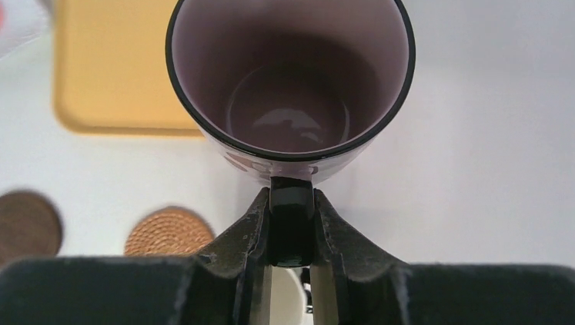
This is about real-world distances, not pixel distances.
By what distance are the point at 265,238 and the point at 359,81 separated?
10.1 centimetres

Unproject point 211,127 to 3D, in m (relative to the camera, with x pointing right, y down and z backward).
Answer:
(-0.026, -0.012, -0.113)

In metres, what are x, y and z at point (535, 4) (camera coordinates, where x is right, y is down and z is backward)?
(0.260, -0.165, -0.333)

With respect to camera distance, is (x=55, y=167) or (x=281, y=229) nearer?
(x=281, y=229)

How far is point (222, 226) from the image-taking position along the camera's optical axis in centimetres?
35.6

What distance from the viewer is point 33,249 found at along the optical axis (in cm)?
36.0

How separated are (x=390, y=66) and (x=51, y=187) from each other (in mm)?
383

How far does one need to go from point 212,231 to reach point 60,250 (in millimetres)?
167

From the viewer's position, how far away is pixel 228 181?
0.354 meters

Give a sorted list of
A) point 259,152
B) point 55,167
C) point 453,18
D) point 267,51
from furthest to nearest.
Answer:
point 55,167
point 453,18
point 267,51
point 259,152

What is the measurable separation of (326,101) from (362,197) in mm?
186

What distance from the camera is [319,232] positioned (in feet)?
0.319

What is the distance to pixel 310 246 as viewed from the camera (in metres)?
0.118

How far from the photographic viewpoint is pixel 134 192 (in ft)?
1.179

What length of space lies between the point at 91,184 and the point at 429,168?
36.1 cm

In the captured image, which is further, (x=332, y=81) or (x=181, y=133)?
(x=181, y=133)

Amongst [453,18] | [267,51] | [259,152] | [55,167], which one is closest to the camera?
[259,152]

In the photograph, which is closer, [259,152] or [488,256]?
[259,152]

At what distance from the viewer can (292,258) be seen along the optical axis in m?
0.119

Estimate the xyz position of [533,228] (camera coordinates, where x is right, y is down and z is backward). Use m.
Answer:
(0.259, 0.070, -0.340)

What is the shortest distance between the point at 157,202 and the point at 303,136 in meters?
0.235

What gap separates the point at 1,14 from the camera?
35.9cm

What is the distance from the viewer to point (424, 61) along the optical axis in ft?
1.116
